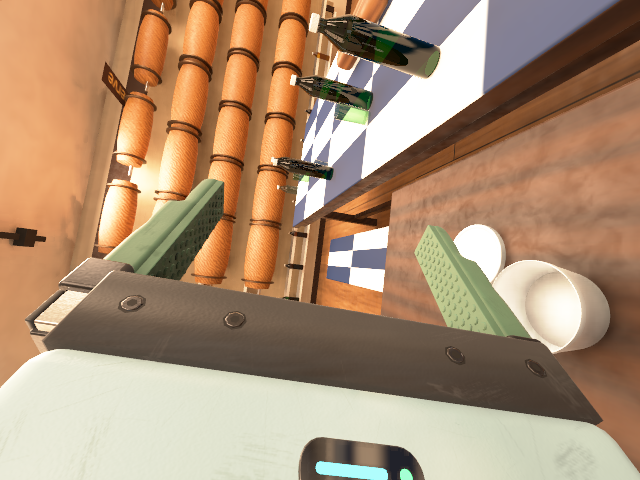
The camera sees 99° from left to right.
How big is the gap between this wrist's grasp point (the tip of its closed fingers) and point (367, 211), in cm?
223.1

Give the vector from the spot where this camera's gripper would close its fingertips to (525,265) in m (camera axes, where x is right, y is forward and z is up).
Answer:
(0.259, 0.198, -0.044)

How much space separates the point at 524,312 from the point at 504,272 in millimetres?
69

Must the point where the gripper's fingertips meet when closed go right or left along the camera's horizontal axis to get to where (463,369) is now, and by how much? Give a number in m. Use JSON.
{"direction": "right", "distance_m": 0.028}

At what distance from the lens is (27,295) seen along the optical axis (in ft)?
9.815

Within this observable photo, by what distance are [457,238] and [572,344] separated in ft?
0.850

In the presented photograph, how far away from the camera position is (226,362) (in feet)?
0.165

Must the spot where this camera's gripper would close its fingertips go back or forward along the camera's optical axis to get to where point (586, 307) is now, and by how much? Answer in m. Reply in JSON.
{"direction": "forward", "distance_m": 0.127}

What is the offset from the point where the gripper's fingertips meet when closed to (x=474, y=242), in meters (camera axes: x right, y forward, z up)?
(0.266, 0.327, -0.016)

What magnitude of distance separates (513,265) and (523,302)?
70 mm

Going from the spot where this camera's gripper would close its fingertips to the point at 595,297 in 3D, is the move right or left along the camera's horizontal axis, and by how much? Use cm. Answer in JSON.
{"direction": "right", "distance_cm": 28.9}

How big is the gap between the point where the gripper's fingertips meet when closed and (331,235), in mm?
3977

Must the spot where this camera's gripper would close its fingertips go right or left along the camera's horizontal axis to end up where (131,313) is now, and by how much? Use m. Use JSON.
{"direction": "left", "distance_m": 0.041}

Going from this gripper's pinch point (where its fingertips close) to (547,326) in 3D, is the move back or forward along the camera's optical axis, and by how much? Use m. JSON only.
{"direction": "forward", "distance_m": 0.200}

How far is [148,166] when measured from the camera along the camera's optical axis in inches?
151.16

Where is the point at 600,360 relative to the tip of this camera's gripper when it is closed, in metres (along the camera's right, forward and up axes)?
(0.301, 0.146, -0.142)

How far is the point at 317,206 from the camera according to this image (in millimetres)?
1755

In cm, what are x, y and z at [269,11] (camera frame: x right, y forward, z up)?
(-81.5, 444.2, 368.9)

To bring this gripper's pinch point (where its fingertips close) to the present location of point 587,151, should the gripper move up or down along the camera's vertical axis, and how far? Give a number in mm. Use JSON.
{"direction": "up", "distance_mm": 97}

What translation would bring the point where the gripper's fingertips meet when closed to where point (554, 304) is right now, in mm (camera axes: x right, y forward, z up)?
(293, 196, -93)
